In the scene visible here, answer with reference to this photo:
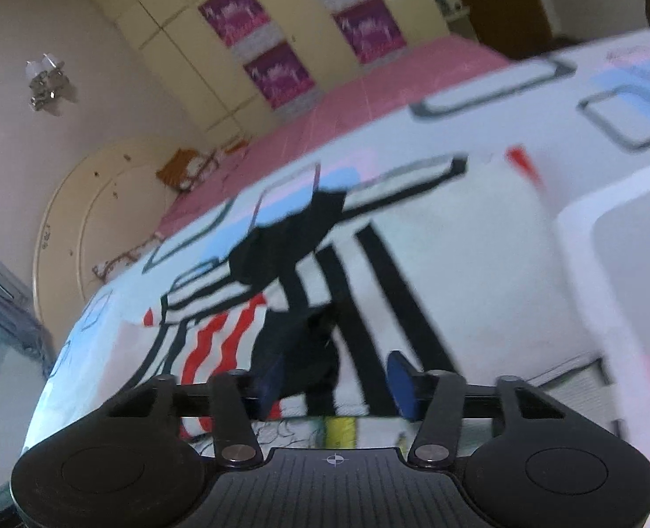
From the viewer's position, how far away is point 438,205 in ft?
0.841

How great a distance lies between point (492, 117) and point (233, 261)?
35.0 centimetres

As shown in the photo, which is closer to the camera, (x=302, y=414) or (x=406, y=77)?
(x=302, y=414)

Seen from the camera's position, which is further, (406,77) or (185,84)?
(185,84)

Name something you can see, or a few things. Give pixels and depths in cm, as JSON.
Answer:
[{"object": "dark folded cuff", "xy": [310, 352], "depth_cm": 22.1}, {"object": "black collar", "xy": [287, 242], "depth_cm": 34.9}, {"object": "bedcover", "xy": [622, 247], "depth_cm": 14.2}]

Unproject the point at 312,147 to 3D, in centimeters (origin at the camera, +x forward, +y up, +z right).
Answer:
(121.0, 44.3, -5.1)

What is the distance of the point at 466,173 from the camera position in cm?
26.2

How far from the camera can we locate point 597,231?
6.27 inches

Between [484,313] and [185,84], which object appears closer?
[484,313]

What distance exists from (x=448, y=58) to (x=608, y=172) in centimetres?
138.3

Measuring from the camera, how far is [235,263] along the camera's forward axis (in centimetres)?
38.3

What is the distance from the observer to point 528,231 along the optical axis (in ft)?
0.628

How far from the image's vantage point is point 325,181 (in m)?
0.412

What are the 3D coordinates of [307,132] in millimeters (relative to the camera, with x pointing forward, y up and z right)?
(1386, 580, -79)

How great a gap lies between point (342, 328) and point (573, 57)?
52.5cm

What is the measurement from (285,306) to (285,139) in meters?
1.544

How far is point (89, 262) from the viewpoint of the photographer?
3.758ft

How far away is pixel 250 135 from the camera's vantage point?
2.422 m
